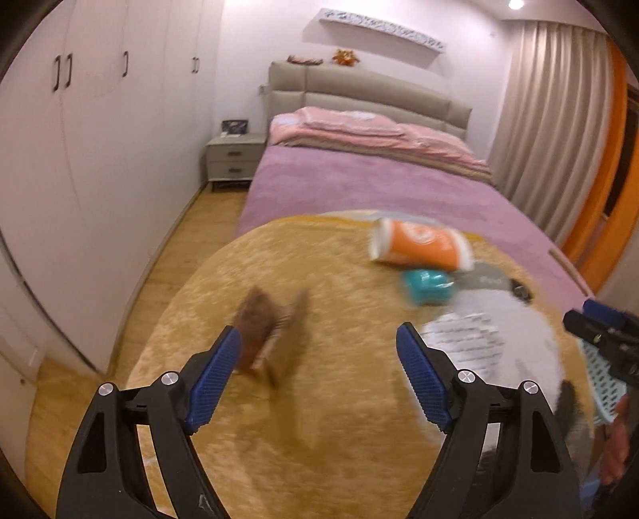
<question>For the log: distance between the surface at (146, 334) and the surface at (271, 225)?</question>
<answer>about 0.978 m</answer>
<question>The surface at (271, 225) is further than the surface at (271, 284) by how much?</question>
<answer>about 0.073 m</answer>
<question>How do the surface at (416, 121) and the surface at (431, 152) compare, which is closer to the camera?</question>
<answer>the surface at (431, 152)</answer>
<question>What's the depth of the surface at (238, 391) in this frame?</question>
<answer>about 0.167 m</answer>
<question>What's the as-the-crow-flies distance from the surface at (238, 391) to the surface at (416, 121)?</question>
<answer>about 2.286 m</answer>
